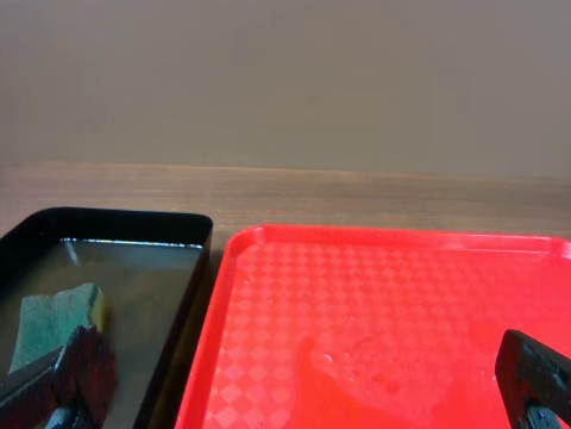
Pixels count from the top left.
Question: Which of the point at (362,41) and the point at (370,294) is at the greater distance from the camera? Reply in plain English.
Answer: Between the point at (362,41) and the point at (370,294), the greater distance from the camera belongs to the point at (362,41).

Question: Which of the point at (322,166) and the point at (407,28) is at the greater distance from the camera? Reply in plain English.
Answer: Between the point at (322,166) and the point at (407,28), the greater distance from the camera belongs to the point at (322,166).

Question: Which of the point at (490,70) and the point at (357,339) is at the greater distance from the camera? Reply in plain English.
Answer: Between the point at (490,70) and the point at (357,339), the greater distance from the camera belongs to the point at (490,70).

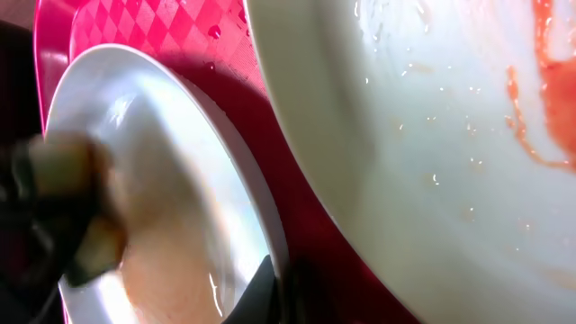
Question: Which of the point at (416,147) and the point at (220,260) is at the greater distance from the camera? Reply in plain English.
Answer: Between the point at (416,147) and the point at (220,260), the greater distance from the camera belongs to the point at (220,260).

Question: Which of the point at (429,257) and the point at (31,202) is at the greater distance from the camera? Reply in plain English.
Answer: Between the point at (429,257) and the point at (31,202), the greater distance from the camera belongs to the point at (31,202).

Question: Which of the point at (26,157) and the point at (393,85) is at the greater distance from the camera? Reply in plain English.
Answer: Between the point at (26,157) and the point at (393,85), the greater distance from the camera belongs to the point at (26,157).

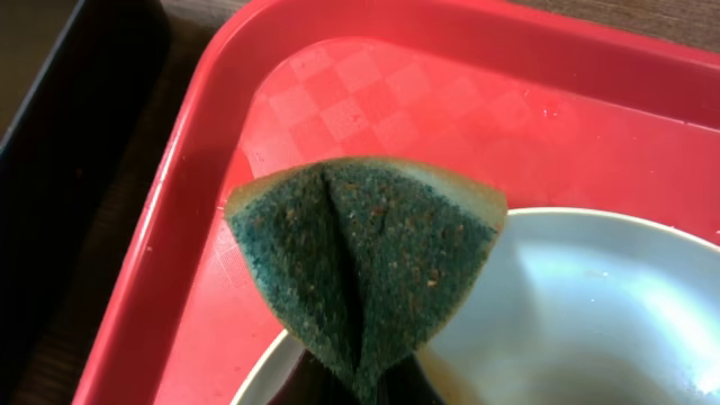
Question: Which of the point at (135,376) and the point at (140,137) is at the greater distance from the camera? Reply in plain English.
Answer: Between the point at (135,376) and the point at (140,137), the greater distance from the camera belongs to the point at (140,137).

